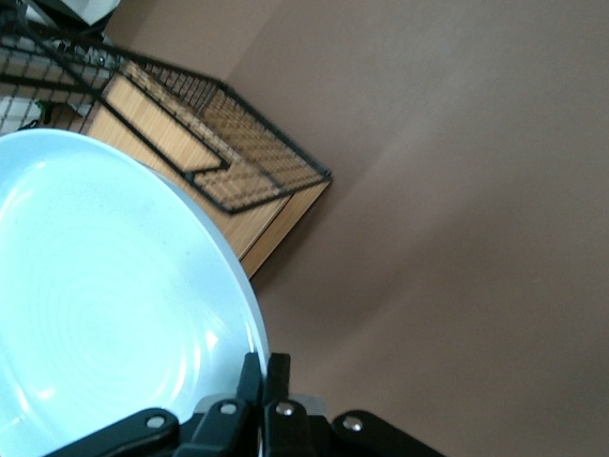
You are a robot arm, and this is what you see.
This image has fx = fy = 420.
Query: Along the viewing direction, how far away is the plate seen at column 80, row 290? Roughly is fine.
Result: 192 millimetres
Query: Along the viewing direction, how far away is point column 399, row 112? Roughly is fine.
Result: 405 millimetres
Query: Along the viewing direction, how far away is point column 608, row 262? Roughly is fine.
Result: 384 millimetres
